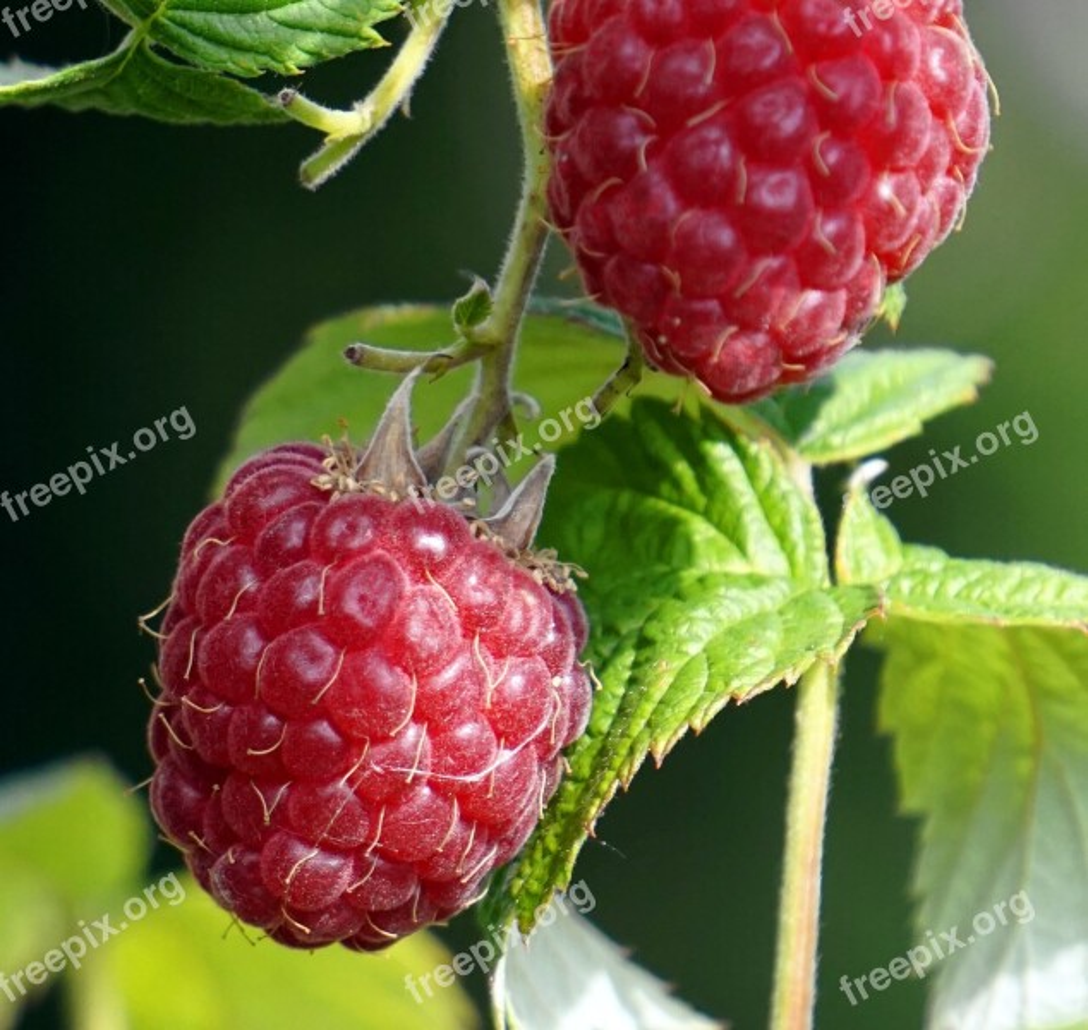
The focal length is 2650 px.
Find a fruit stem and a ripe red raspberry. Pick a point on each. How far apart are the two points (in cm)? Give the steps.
Fruit stem: at (411, 359), depth: about 11.7 cm
Ripe red raspberry: at (361, 694), depth: about 11.2 cm
Difference across the image: about 1.5 cm
Depth difference = 11.7 - 11.2 = 0.5 cm
Distance = sqrt(difference across the image^2 + depth difference^2) = sqrt(1.5^2 + 0.5^2) = 1.6 cm
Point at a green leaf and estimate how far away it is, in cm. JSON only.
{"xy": [676, 601], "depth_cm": 12.6}
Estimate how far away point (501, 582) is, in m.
0.115
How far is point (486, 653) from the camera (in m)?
0.114
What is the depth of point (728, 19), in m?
0.111
